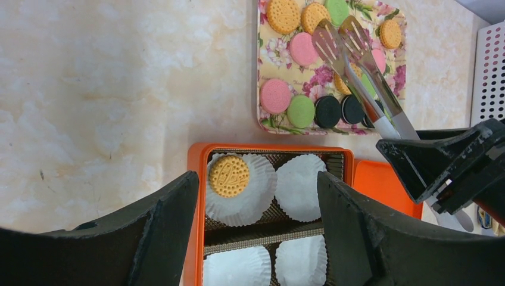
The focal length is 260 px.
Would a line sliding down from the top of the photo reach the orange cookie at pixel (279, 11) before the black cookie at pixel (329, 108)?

yes

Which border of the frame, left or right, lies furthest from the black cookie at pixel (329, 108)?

left

